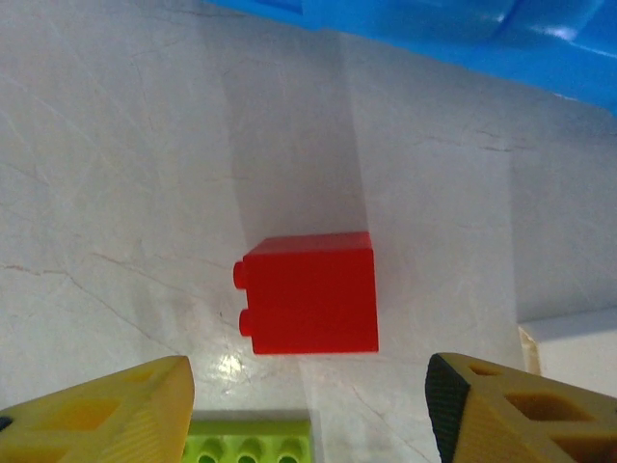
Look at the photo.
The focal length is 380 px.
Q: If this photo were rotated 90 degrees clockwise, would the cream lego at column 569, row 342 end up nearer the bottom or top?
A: bottom
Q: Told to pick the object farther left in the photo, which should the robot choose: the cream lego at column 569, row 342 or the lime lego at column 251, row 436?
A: the lime lego
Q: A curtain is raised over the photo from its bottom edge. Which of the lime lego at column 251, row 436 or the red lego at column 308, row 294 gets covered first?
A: the lime lego
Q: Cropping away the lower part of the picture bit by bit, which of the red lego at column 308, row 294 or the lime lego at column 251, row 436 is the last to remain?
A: the red lego
